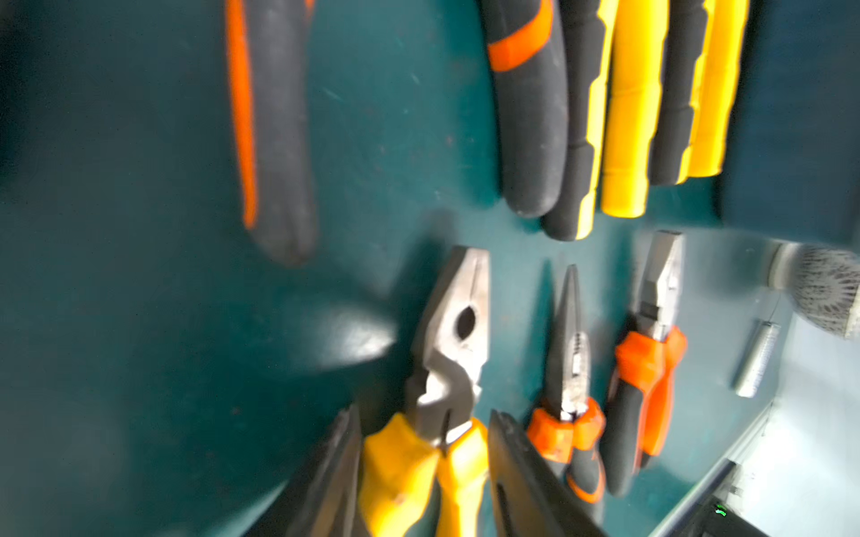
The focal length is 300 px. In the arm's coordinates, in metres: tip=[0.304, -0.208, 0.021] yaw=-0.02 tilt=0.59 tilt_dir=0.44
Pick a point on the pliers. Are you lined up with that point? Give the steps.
Pliers: at (649, 353)
Where the gripper would land: (425, 429)
Offset right in the image: about 0.143 m
Offset up in the image: about -0.014 m (measured parallel to the ground, though from here the point appears above the landing spot)
Image right, in the arm's axes = (cos(yaw), sin(yaw)) = (cos(-0.02), sin(-0.02)) = (1.000, -0.020)
Image up, in the arm's axes = (-sin(yaw), cos(yaw)) = (0.020, 1.000)
Move = offset right * image right + offset up * image up = 0.143 * (1.000, -0.020) + (-0.014) * (0.020, 1.000) = (0.143, -0.017) m
Goal = tip + move = (0.304, -0.208) + (0.143, -0.017) = (0.447, -0.225) m
Length of the move = sqrt(0.143^2 + (-0.017)^2) = 0.144 m
Lined up (within 0.02 m)? 0.144 >= 0.02, so no
